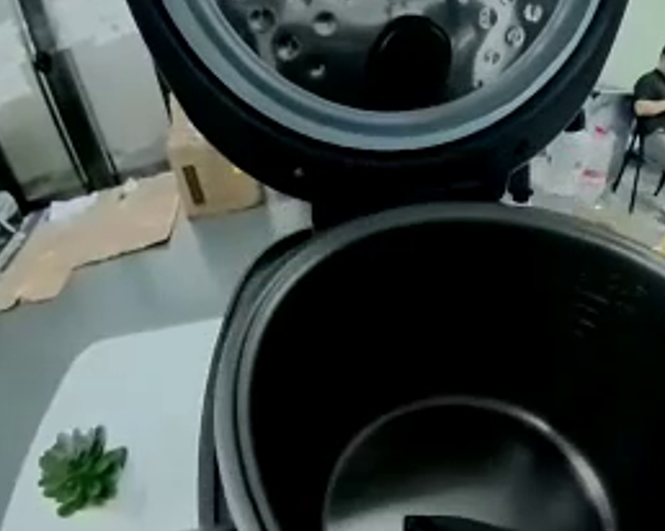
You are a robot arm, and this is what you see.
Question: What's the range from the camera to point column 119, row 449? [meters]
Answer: 0.26 m.

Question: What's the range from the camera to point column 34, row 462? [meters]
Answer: 0.29 m.

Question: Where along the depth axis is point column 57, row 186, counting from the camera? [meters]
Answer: 2.75 m.

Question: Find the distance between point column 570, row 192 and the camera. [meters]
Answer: 2.41 m.

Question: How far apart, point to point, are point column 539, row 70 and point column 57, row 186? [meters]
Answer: 3.46 m.

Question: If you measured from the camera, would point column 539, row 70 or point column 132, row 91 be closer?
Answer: Point column 539, row 70.

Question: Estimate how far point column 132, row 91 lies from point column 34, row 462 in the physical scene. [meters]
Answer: 2.93 m.

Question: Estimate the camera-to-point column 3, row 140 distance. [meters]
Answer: 2.44 m.

